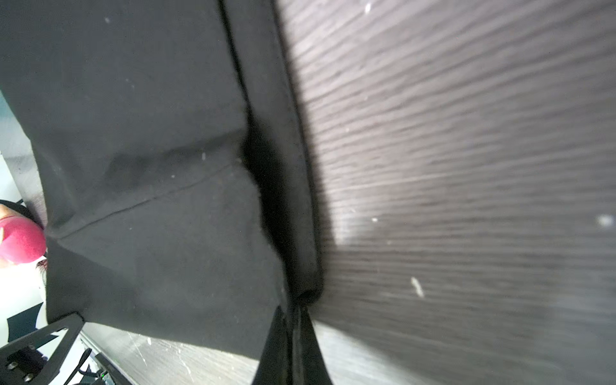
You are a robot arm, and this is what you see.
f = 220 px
In the depth comparison of the point at (165, 364) and the point at (390, 314), the closer one is the point at (390, 314).
The camera sees the point at (356, 250) at a depth of 78mm.
Given the point at (203, 357) and the point at (303, 222), the farther one from the lens is the point at (203, 357).
The z-distance from the camera to the point at (204, 218) is 92mm.
